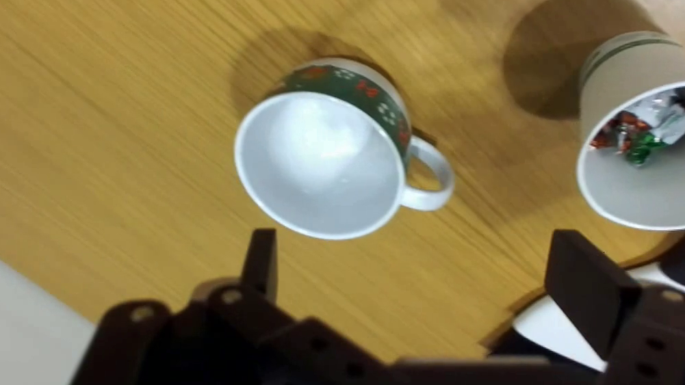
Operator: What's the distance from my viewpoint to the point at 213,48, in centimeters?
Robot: 40.6 centimeters
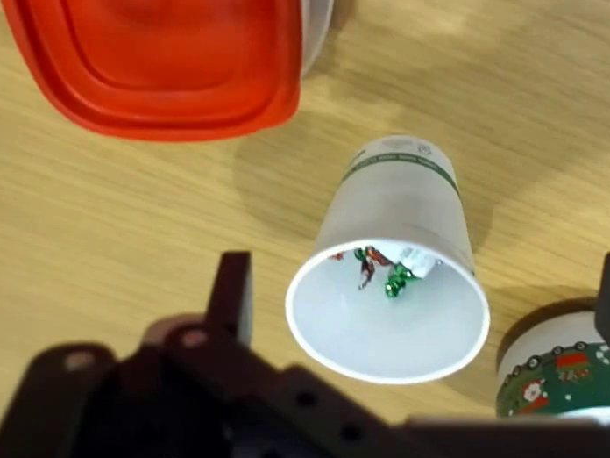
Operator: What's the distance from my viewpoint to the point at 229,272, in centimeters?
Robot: 14.3 centimeters
